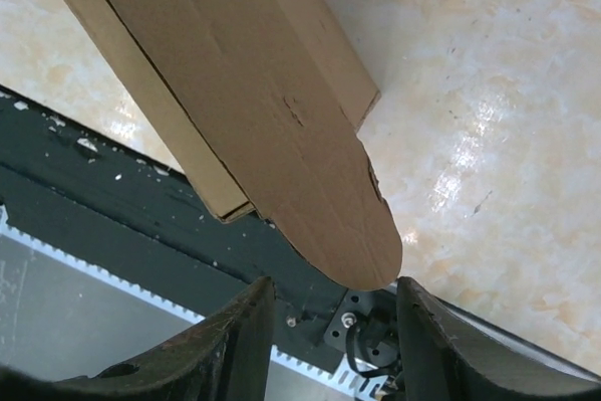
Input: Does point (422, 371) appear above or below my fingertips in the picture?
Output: below
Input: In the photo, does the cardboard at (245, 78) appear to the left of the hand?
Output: yes
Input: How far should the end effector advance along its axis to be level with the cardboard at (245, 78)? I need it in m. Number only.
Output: 0.030
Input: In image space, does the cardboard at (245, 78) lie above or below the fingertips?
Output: above
